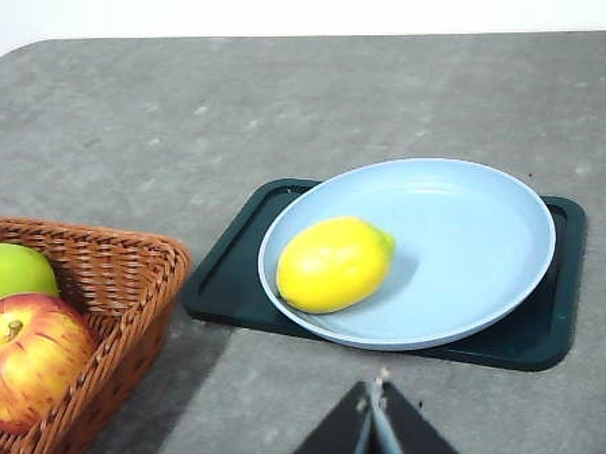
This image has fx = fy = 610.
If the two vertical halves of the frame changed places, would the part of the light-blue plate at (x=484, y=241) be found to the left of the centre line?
Yes.

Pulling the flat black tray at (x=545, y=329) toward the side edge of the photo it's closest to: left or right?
Right.

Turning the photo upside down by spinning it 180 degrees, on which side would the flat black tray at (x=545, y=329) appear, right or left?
Left.

